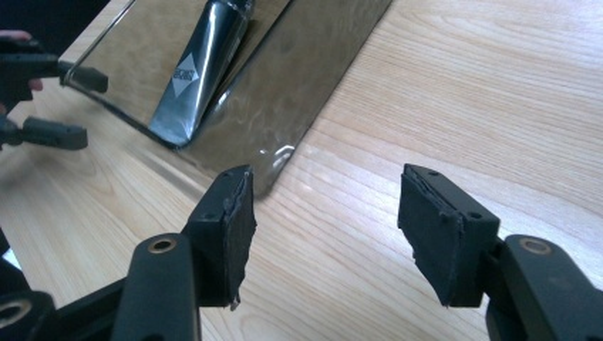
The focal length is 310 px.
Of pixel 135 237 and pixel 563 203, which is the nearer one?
pixel 563 203

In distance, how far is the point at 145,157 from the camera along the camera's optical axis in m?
0.268

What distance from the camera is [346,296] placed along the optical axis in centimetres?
16.0

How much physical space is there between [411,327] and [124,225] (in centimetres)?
21.8

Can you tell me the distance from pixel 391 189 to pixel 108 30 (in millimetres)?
232

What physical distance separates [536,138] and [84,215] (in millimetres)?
332

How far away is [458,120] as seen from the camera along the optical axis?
176mm

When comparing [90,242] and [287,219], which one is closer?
[287,219]

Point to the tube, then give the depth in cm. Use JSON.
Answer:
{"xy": [195, 74], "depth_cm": 24.6}

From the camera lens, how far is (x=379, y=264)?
16.0 centimetres

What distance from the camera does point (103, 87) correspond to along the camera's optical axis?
0.773 feet

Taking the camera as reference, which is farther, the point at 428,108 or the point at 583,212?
the point at 428,108

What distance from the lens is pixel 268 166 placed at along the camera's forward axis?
204 mm

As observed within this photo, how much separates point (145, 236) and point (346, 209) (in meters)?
0.153

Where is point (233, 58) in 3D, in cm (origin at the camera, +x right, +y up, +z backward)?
(-5.9, 9.9, -27.4)

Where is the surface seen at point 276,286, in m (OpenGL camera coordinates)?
(-0.014, -0.066, -0.176)

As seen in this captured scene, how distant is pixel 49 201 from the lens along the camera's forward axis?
0.296 metres

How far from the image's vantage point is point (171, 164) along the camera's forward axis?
0.825 feet
